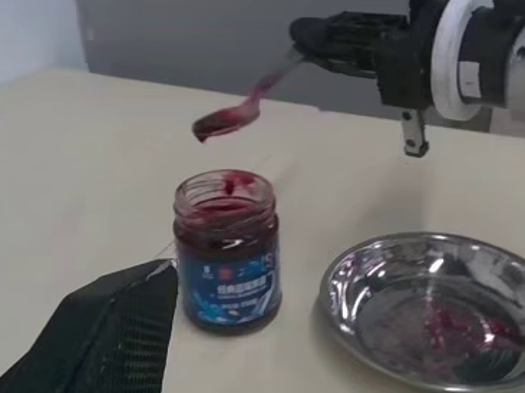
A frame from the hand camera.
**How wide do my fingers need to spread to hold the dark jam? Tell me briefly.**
Edge to edge, the dark jam spans 51 mm.

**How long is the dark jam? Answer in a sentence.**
The physical length of the dark jam comes to roughly 90 mm.

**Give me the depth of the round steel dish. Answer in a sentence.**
The camera sees the round steel dish at a depth of 340 mm.

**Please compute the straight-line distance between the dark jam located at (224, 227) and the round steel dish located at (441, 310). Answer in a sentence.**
The real-world distance between the dark jam located at (224, 227) and the round steel dish located at (441, 310) is approximately 141 mm.

